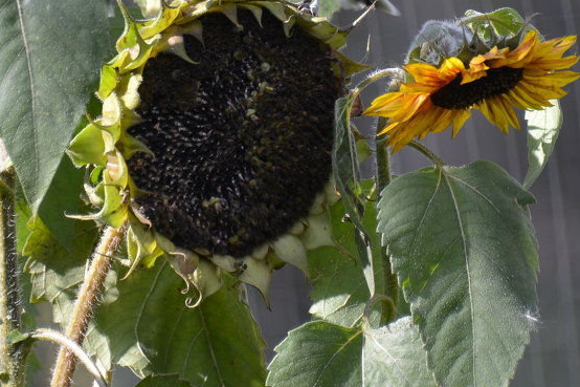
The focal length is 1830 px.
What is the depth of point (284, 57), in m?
0.807
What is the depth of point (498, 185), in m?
0.834
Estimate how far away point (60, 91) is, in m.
0.768
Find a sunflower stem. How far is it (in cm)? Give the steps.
Pixel: (386, 262)
Opposite edges: (380, 117), (391, 321)
Size in the image = sqrt((391 - 380)^2 + (321 - 117)^2) = 204 px
True size: about 9.3 cm
Distance = focal length * true size / size in the image = 1830 * 9.3 / 204 = 83.4 cm
